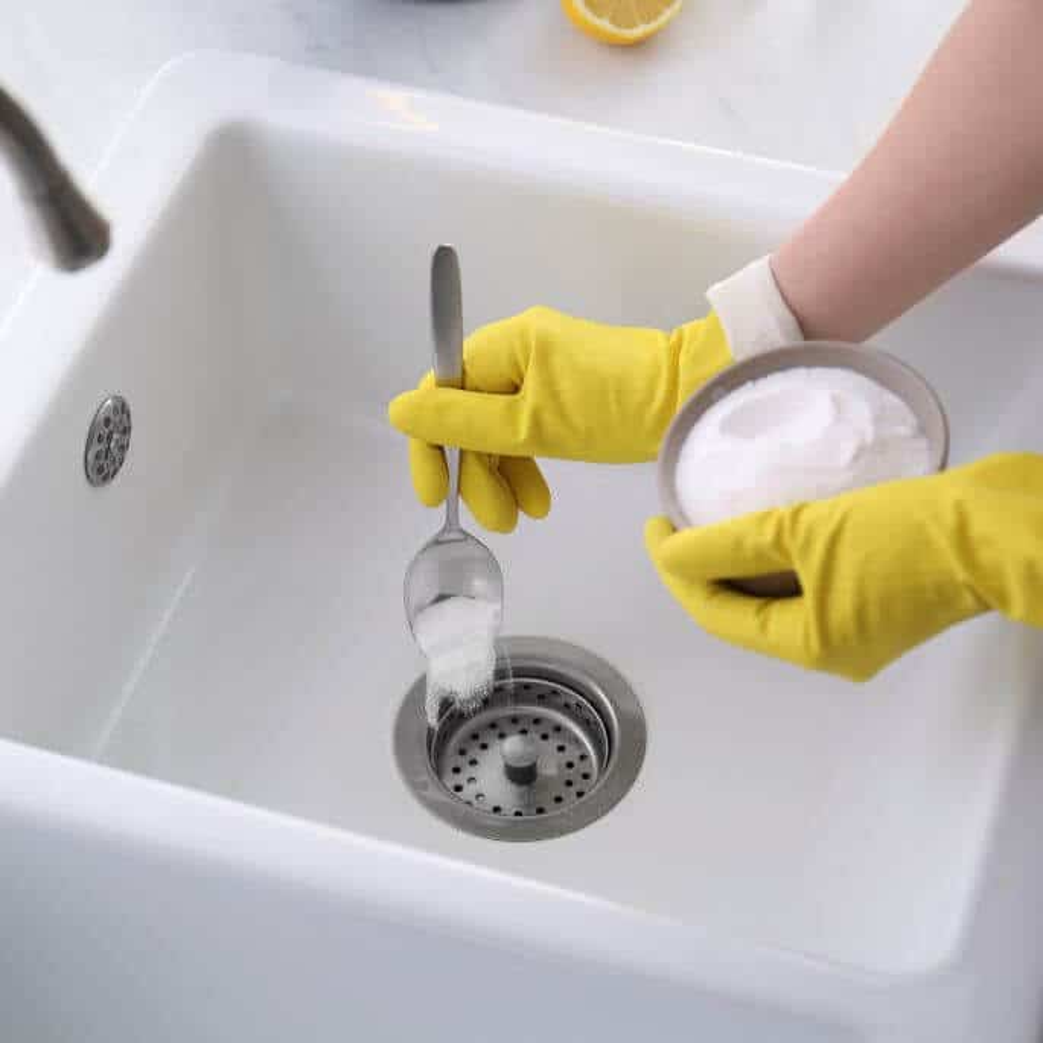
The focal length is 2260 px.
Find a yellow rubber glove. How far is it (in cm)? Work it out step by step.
Position in the image: (550, 405)
Edges: (410, 457), (727, 338)
Apparent size = sqrt((727 - 410)**2 + (457 - 338)**2) = 339 px
Real size ~ 14.1 cm
Distance = focal length * real size / apparent size = 2260 * 14.1 / 339 = 94.0 cm
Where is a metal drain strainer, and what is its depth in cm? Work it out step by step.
Position in the image: (529, 745)
Edges: (407, 781), (638, 711)
Apparent size = sqrt((638 - 407)**2 + (781 - 711)**2) = 241 px
Real size ~ 10.9 cm
Distance = focal length * real size / apparent size = 2260 * 10.9 / 241 = 102.2 cm
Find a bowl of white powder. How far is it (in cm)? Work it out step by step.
Position in the image: (797, 436)
Edges: (660, 481), (934, 390)
Apparent size = sqrt((934 - 660)**2 + (481 - 390)**2) = 289 px
Real size ~ 10.5 cm
Distance = focal length * real size / apparent size = 2260 * 10.5 / 289 = 82.1 cm
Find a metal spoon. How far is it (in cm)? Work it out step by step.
Position in the image: (449, 542)
Edges: (446, 247), (452, 594)
Apparent size = sqrt((452 - 446)**2 + (594 - 247)**2) = 347 px
Real size ~ 15.8 cm
Distance = focal length * real size / apparent size = 2260 * 15.8 / 347 = 102.9 cm
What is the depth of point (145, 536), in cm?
103.4
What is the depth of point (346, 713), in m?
1.023
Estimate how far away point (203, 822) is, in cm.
79.7
